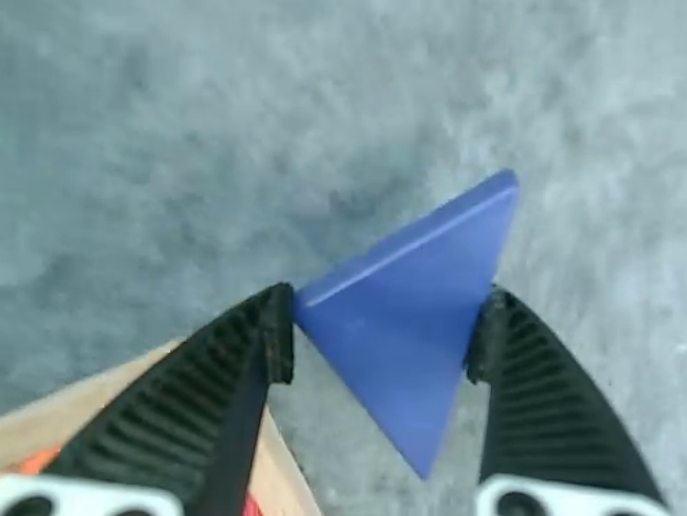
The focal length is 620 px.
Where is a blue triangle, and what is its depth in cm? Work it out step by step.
Location: (406, 303)
Edge pixels: (325, 277), (473, 326)
Span in pixels = sqrt((473 - 325)**2 + (326 - 277)**2) = 156 px
Real span ~ 3.1 cm
Depth = focal length * real span / span in pixels = 620 * 3.1 / 156 = 12.3 cm
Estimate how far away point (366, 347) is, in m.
0.120
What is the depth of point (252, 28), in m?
0.126
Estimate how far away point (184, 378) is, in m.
0.095
